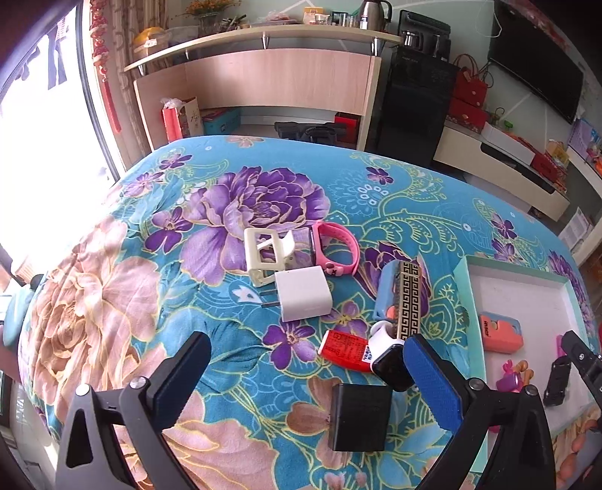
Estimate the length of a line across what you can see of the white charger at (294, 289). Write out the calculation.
Real span ≈ 4.3 cm
Edge pixels: (292, 269), (299, 319)
Span in pixels = √((299 - 292)² + (319 - 269)²) = 50 px
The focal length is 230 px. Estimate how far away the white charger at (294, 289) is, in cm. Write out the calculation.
Depth = focal length × real span / span in pixels = 230 × 4.3 / 50 = 19.8 cm
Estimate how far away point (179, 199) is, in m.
0.285
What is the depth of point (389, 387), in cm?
14.0
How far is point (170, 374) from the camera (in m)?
0.070
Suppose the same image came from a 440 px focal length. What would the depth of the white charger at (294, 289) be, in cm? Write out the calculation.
Depth = focal length × real span / span in pixels = 440 × 4.3 / 50 = 37.8 cm
